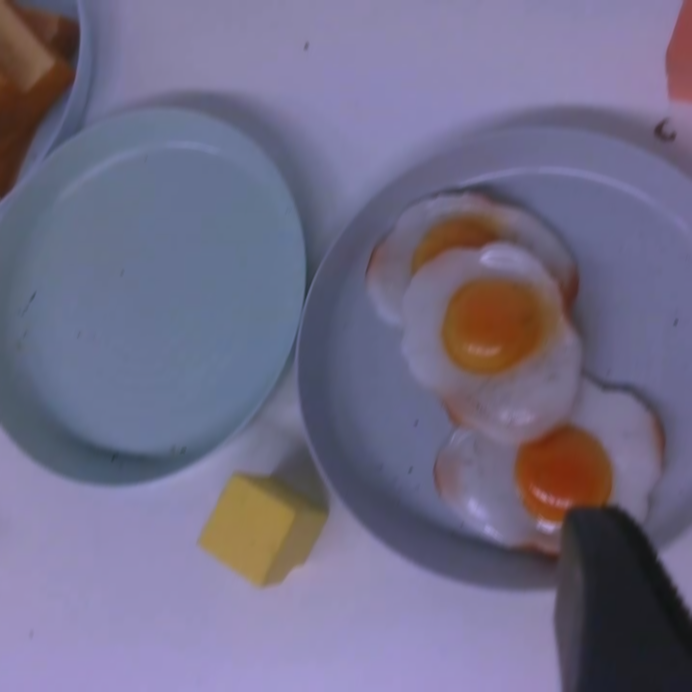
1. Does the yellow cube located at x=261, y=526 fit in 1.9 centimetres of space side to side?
No
